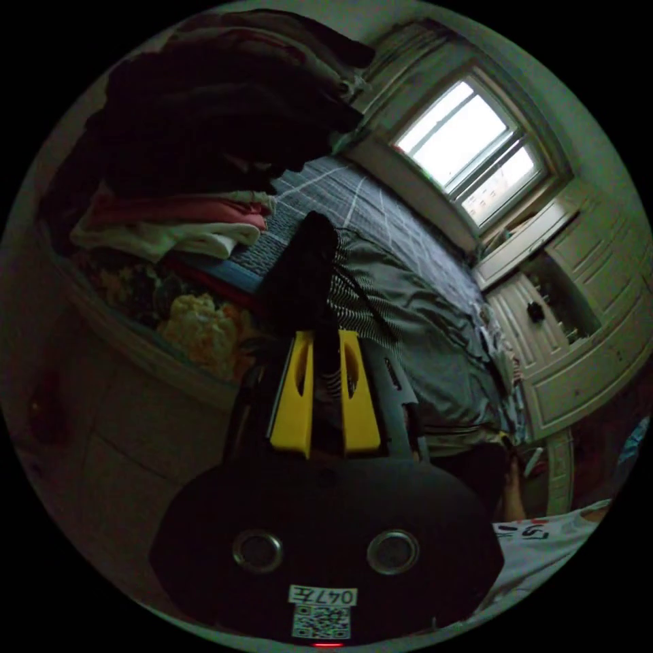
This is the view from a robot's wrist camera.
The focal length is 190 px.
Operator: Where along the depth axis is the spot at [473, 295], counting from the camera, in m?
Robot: 1.755
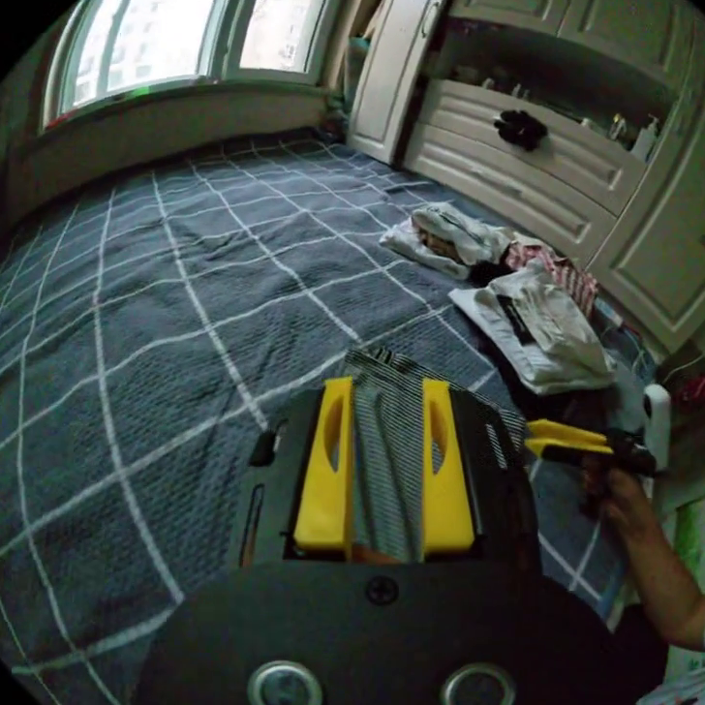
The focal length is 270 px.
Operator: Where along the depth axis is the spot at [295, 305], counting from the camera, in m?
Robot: 0.606
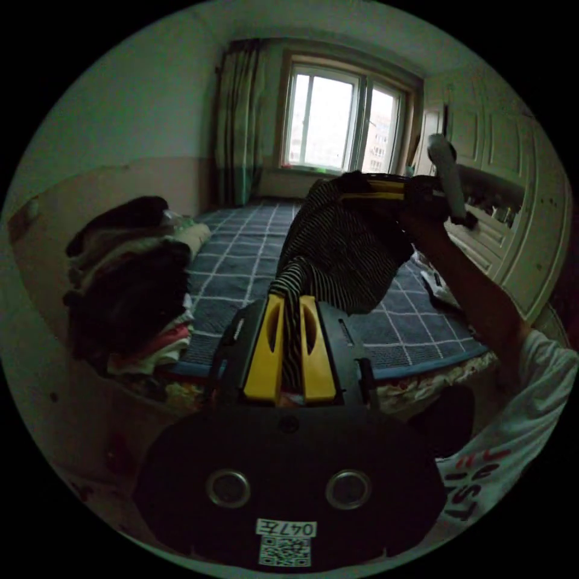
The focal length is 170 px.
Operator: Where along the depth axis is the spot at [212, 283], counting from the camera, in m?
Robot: 0.838
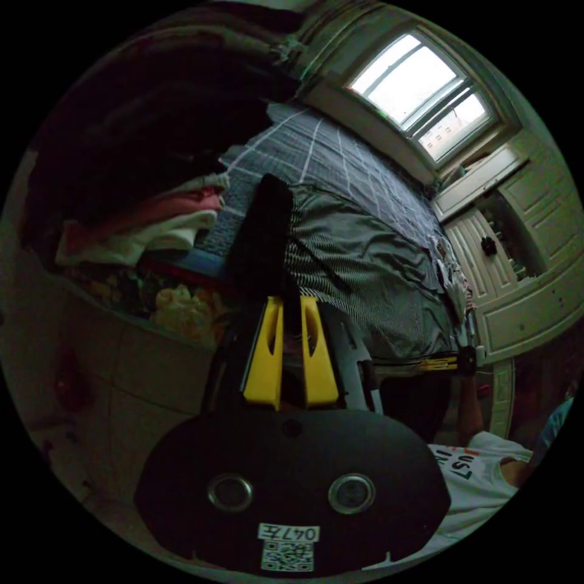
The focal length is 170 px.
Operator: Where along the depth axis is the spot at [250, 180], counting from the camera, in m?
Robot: 0.443
